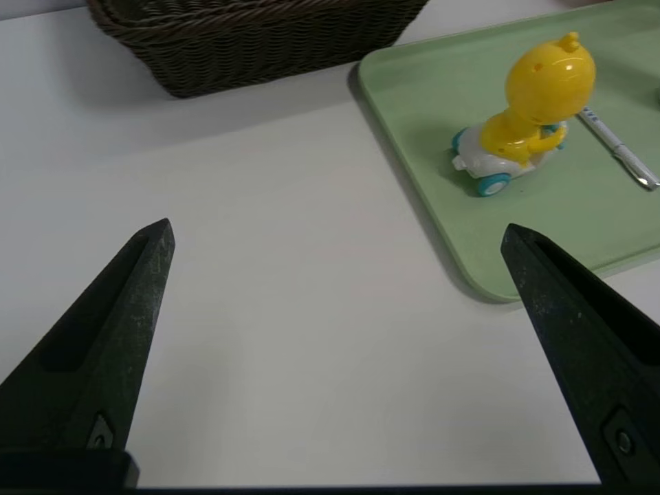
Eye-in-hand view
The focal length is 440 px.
- camera-to-point <363, 335> distance: 306 mm
- camera depth of point <178, 148>: 368 mm
- distance point <579, 299> to point <227, 425>: 237 mm
- point <227, 380> observed depth: 285 mm
- point <609, 107> depth from viewpoint: 421 mm
- point <280, 311>–point <227, 380> distance: 58 mm
- line length point <178, 148> to point <363, 335>: 217 mm
